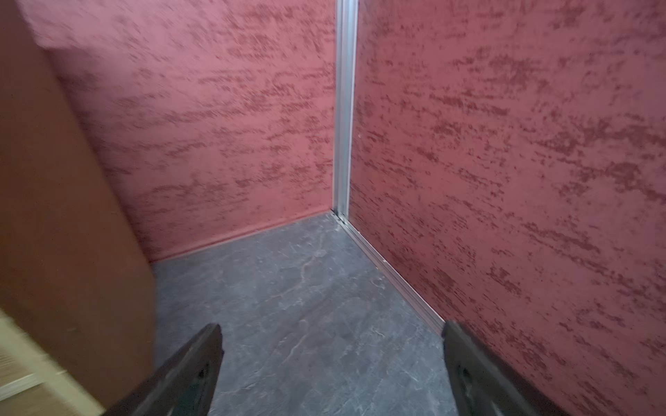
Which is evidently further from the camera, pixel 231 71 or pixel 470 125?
pixel 231 71

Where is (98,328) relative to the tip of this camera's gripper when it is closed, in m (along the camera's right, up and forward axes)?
(-0.221, -0.060, 0.127)

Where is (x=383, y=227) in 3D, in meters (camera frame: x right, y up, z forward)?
(0.127, -0.050, 0.539)

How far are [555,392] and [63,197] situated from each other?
59.3 centimetres

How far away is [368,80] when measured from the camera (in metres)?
0.460

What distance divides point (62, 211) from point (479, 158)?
0.464 metres

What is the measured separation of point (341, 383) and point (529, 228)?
0.296 m

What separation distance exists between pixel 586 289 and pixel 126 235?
0.594m

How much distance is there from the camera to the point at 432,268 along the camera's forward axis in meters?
0.432

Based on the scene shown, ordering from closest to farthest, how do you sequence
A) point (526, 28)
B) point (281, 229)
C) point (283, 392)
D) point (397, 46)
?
point (526, 28) → point (283, 392) → point (397, 46) → point (281, 229)

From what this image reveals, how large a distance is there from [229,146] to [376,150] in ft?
1.013

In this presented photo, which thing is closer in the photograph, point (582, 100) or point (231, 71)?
point (582, 100)

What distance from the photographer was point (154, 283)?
0.429 metres

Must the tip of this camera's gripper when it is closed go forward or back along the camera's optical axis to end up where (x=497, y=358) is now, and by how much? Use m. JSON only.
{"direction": "back", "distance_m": 0.021}

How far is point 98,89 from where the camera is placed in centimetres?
35.8

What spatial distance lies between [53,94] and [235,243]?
348 mm

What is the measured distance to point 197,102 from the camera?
1.393 feet

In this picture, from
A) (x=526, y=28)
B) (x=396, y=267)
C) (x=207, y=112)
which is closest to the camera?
(x=526, y=28)

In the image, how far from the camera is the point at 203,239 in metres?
0.543

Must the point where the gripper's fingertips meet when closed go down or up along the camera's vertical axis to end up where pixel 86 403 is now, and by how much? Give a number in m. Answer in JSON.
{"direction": "down", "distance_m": 0.100}

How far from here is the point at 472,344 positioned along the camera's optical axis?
0.081 meters

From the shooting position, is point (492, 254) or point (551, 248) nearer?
point (551, 248)

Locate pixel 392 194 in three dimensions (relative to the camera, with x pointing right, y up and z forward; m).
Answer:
(0.133, 0.018, 0.483)

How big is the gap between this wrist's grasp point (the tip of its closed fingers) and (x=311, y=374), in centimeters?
27.9

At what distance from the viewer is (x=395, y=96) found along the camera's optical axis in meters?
0.409

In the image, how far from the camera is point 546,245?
26.2 centimetres

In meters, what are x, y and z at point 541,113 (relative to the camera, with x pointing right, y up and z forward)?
(0.217, 0.085, 0.236)
